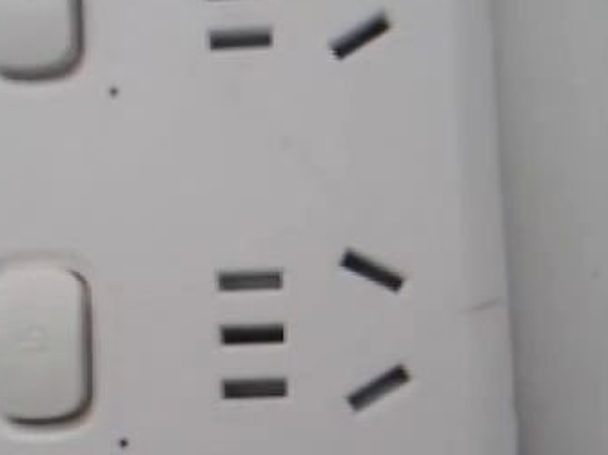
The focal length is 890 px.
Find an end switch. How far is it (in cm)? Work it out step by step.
Location: (35, 338)
Opposite edges: (38, 261), (38, 423)
Span in pixels = 423 − 261 = 162 px
Physical span ≈ 1.8 cm
Depth = focal length × physical span ÷ span in pixels = 890 × 1.8 ÷ 162 = 9.9 cm
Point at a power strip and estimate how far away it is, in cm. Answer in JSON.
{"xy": [211, 296], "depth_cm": 9.8}
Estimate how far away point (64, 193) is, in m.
0.10
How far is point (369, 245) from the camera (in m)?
0.10
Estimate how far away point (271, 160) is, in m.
0.10
